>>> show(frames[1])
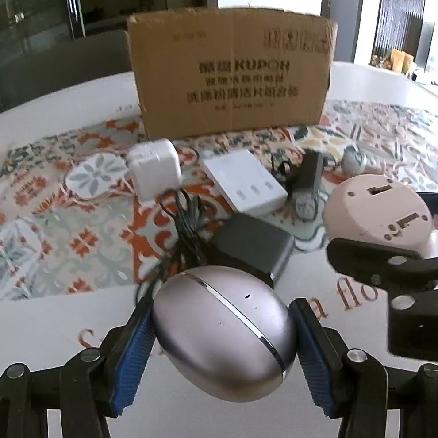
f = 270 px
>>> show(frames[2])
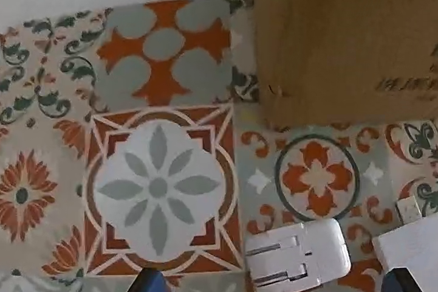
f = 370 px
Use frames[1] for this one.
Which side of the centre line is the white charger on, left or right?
left

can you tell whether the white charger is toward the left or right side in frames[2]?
right

